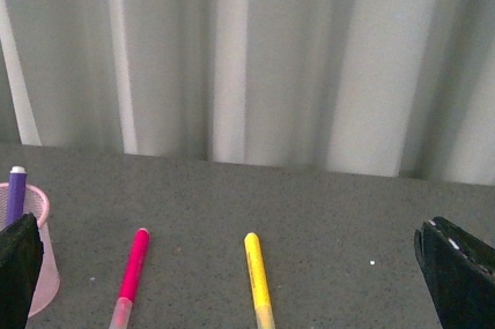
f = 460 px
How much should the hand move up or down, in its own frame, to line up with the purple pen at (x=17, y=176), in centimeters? The TCP, moving up or down in gripper coordinates to center on the purple pen at (x=17, y=176), needs to go 18.6 centimeters down.
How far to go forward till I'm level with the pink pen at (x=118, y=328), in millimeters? For the fingertips to be even with the pink pen at (x=118, y=328), the arm must advance 192 millimeters.
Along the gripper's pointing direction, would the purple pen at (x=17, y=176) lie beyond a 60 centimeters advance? no
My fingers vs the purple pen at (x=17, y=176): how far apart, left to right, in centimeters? Centering the tool tip on the purple pen at (x=17, y=176) calls for a sideways translation of 16.5 centimeters to the left.
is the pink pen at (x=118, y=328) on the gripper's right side no
